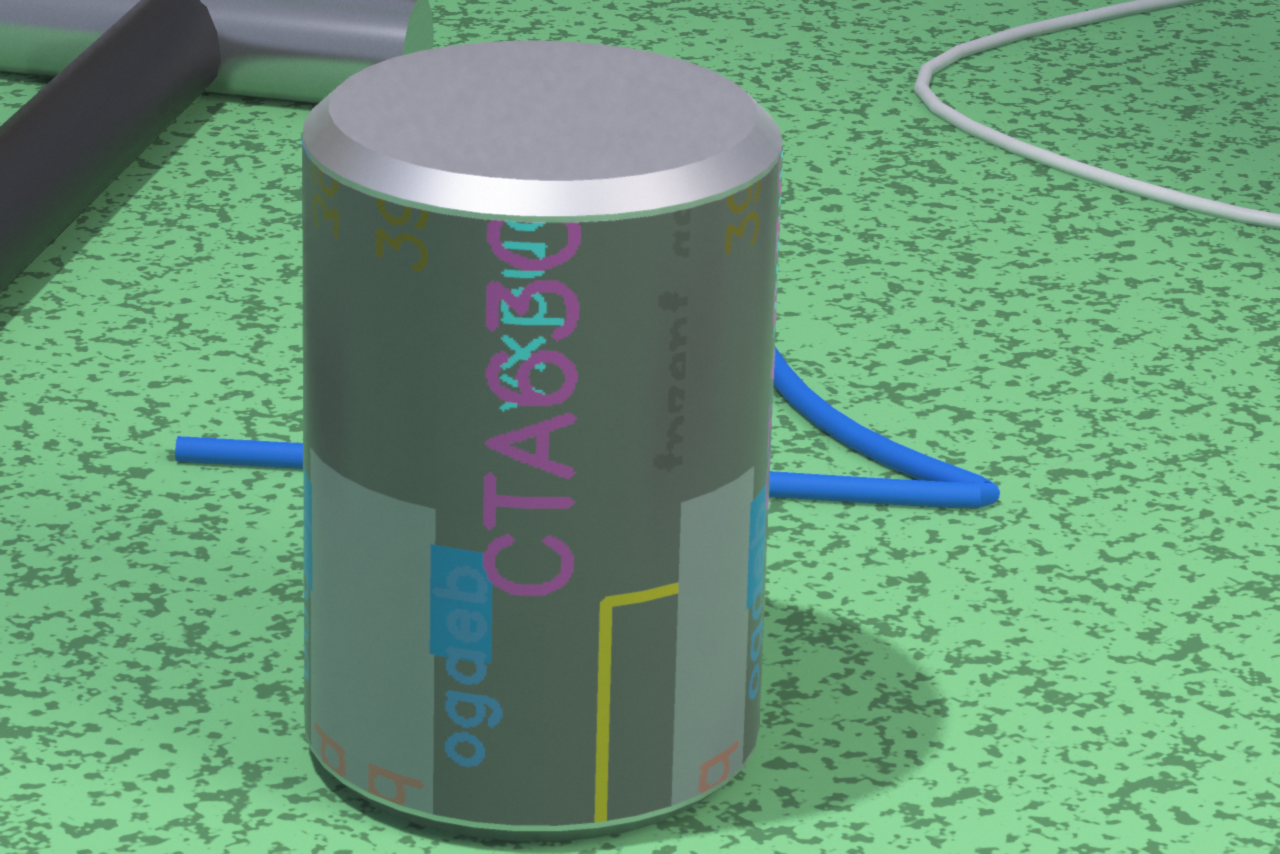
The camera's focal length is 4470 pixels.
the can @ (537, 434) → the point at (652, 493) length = 2.1 cm
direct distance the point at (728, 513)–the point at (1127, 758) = 8.8 cm
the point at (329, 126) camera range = 67.8 cm
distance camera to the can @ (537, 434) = 66.8 cm
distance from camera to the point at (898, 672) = 75.9 cm
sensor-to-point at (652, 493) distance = 67.7 cm
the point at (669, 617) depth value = 68.8 cm
